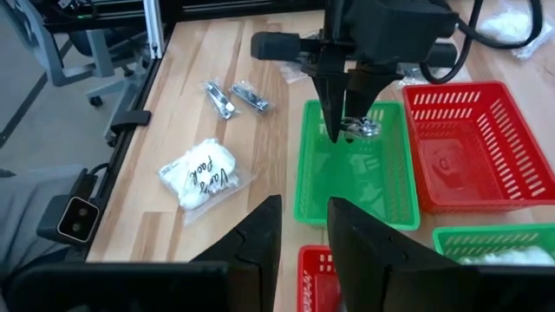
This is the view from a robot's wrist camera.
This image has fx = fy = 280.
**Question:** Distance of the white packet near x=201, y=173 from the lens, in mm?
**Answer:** approx. 341 millimetres

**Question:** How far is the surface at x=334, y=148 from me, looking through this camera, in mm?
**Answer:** approx. 364 millimetres

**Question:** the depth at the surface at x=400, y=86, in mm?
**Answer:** approx. 409 millimetres

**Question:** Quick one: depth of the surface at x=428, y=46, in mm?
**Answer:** approx. 187 millimetres

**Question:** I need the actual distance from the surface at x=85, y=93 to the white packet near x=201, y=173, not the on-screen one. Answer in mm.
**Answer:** approx. 1856 millimetres

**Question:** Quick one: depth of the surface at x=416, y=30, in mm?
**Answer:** approx. 179 millimetres

